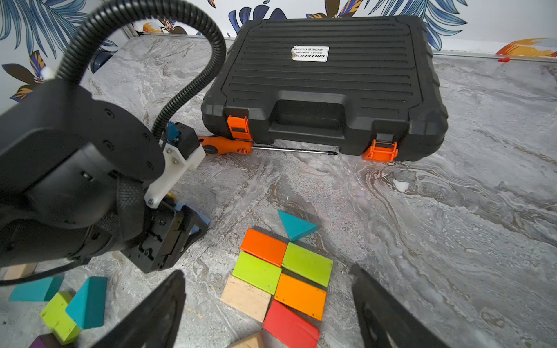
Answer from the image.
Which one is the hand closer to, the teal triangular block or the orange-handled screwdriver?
teal triangular block
